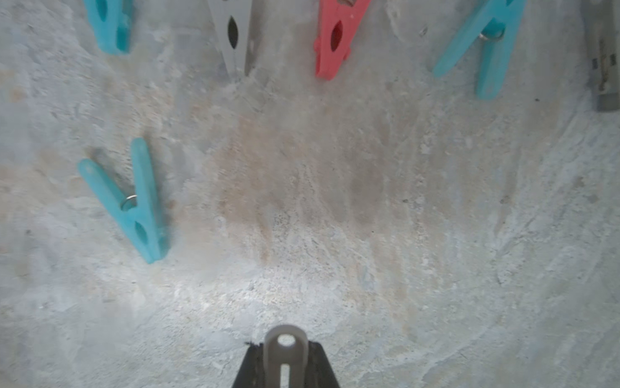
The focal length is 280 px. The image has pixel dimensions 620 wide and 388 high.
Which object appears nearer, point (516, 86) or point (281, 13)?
point (281, 13)

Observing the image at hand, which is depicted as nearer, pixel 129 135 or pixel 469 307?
pixel 129 135

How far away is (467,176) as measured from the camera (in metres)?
0.16

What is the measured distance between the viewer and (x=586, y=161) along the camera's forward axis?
16.9 cm

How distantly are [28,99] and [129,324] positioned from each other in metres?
0.12

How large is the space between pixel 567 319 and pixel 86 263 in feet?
0.93

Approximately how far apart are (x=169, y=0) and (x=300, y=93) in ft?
0.23

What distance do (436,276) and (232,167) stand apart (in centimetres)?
12.9

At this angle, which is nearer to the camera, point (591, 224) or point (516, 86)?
point (516, 86)

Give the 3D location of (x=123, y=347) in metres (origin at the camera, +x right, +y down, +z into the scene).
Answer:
(-0.107, 0.081, 0.151)

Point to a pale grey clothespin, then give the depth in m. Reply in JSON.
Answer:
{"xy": [286, 358], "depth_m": 0.091}

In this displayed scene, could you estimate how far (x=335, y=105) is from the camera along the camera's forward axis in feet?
0.47

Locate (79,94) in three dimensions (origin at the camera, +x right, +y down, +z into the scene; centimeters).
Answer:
(-11.1, -4.5, 12.4)

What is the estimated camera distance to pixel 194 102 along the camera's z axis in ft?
0.44

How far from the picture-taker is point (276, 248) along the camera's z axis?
153 millimetres

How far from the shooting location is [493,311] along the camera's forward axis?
180 millimetres

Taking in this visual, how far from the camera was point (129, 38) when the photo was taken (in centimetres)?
12.3

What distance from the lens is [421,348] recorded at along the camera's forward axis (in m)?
0.18
